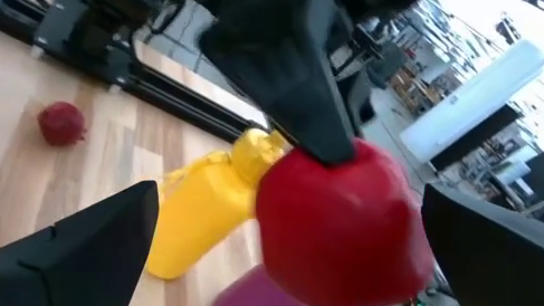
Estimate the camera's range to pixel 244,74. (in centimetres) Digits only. 14.9
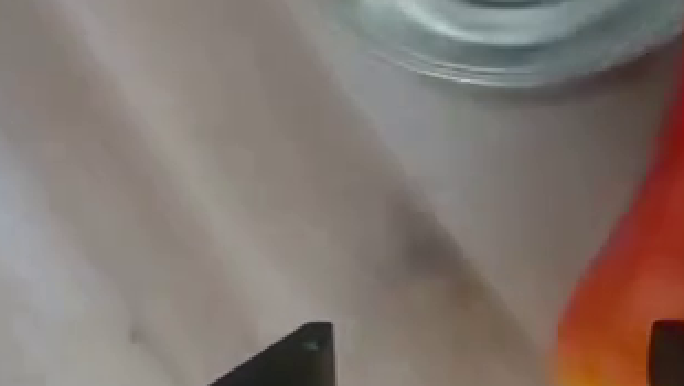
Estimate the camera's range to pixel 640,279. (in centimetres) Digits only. 10.9
